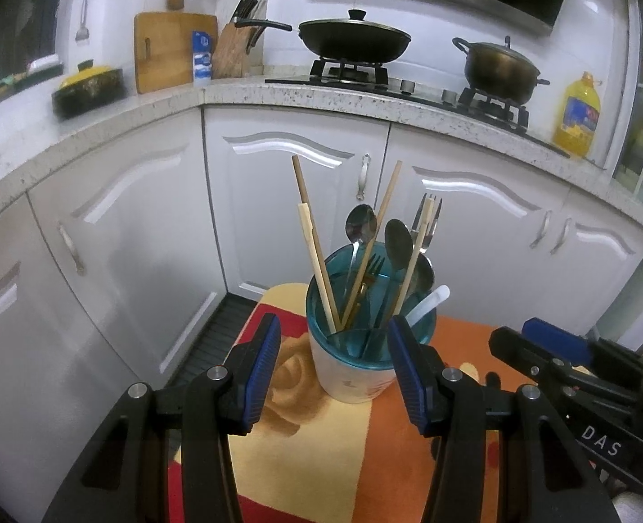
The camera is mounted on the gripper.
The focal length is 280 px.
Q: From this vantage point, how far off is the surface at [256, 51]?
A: 85.0 centimetres
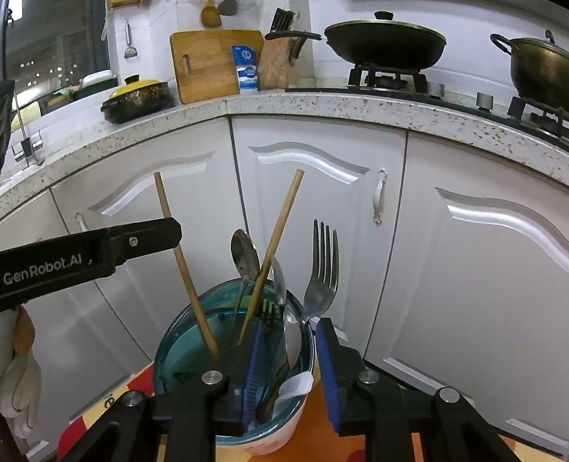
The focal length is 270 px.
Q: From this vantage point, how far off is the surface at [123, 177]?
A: 49.3 centimetres
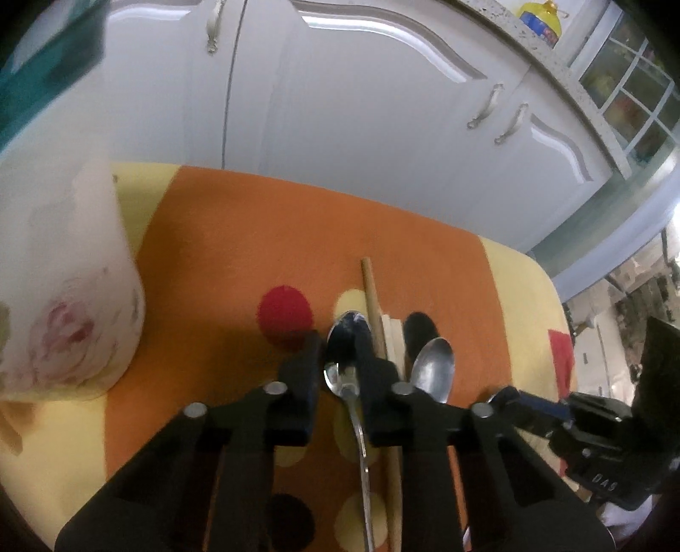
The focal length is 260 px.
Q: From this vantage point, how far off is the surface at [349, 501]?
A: 9.3 centimetres
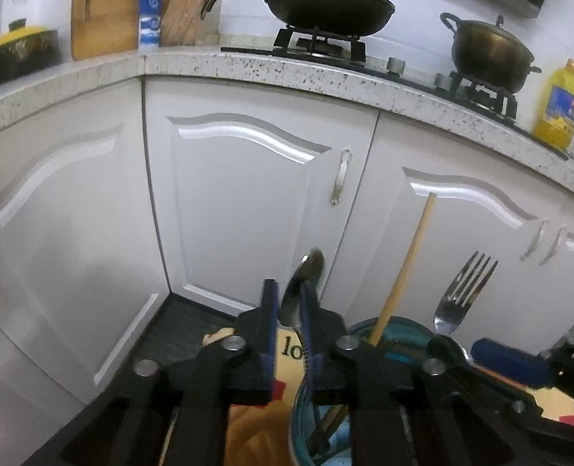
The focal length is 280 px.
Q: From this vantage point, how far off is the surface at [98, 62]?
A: 34.4 centimetres
